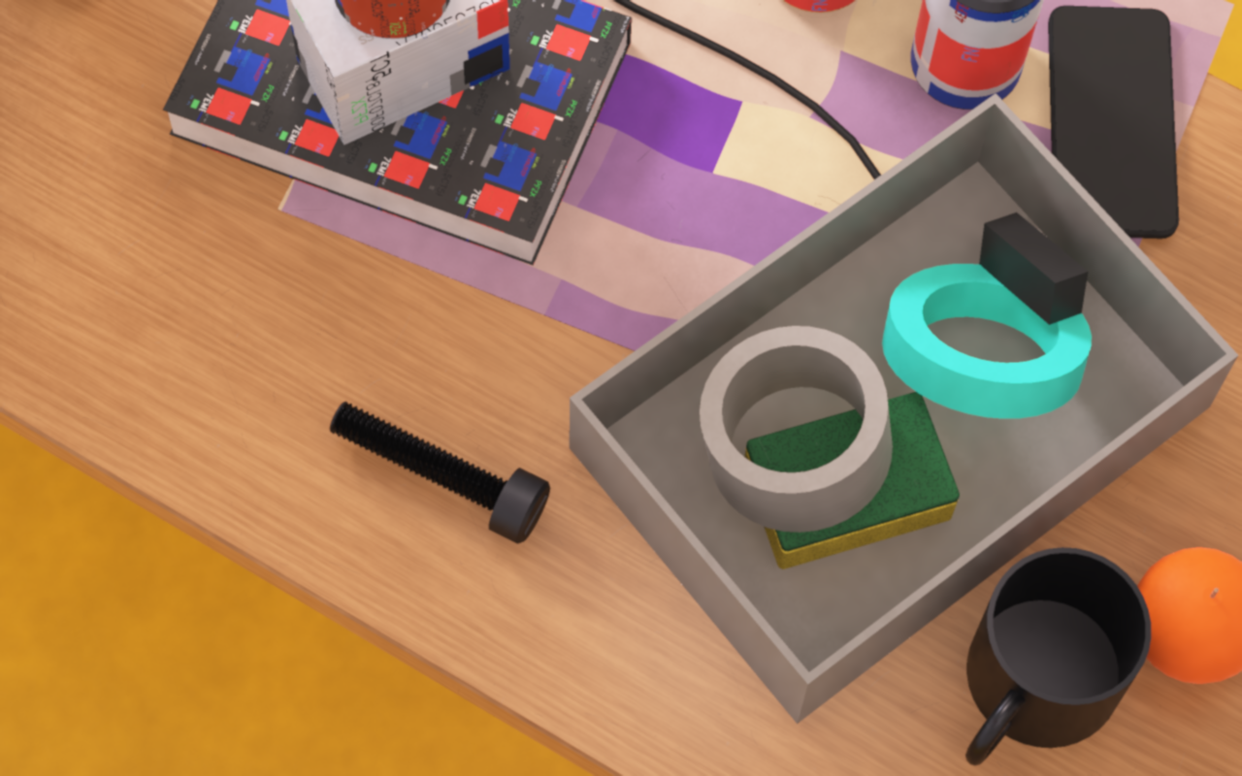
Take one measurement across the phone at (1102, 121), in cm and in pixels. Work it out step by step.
True size ~ 7.2 cm
Edge pixels: (1051, 124), (1174, 119)
Apparent size = sqrt((1174 - 1051)**2 + (124 - 119)**2) = 123 px
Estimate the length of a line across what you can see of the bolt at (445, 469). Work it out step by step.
True size ~ 12.7 cm
Edge pixels: (333, 416), (539, 515)
Apparent size = sqrt((539 - 333)**2 + (515 - 416)**2) = 229 px
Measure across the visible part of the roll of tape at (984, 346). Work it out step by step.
True size ~ 11.2 cm
Edge pixels: (890, 301), (1077, 391)
Apparent size = sqrt((1077 - 890)**2 + (391 - 301)**2) = 208 px
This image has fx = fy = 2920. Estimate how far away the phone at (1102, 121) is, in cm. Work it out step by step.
Distance from the camera = focal length * true size / apparent size = 2920 * 7.2 / 123 = 170.9 cm
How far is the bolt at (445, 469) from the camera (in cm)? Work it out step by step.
Distance from the camera = focal length * true size / apparent size = 2920 * 12.7 / 229 = 161.9 cm
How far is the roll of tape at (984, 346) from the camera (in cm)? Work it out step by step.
Distance from the camera = focal length * true size / apparent size = 2920 * 11.2 / 208 = 157.2 cm
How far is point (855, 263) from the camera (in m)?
1.666
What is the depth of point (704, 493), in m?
1.611
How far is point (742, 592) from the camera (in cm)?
159.0
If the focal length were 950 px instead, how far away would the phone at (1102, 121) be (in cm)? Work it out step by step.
Distance from the camera = focal length * true size / apparent size = 950 * 7.2 / 123 = 55.6 cm
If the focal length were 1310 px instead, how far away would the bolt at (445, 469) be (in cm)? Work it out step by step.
Distance from the camera = focal length * true size / apparent size = 1310 * 12.7 / 229 = 72.7 cm
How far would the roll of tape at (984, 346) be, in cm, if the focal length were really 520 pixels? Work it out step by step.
Distance from the camera = focal length * true size / apparent size = 520 * 11.2 / 208 = 28.0 cm
